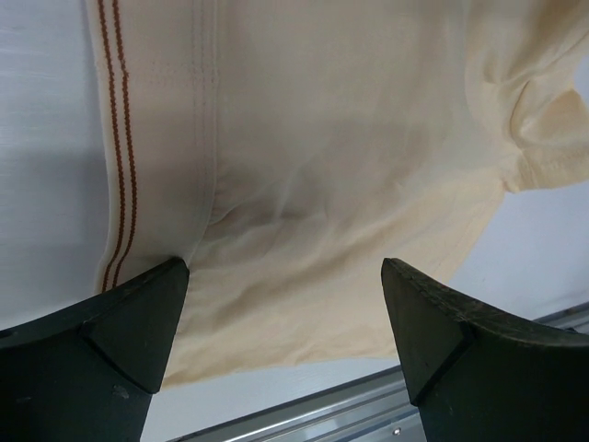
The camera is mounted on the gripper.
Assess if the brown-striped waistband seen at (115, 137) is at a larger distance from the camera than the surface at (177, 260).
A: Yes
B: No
B
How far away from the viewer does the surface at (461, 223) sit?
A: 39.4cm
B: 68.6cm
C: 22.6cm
C
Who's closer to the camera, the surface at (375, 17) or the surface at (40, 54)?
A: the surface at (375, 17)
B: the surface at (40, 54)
B
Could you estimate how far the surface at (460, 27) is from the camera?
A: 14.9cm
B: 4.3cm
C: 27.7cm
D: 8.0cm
A
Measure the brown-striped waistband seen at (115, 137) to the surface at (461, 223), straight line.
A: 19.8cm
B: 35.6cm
A
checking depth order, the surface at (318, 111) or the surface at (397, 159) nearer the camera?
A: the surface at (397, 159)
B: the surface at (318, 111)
B
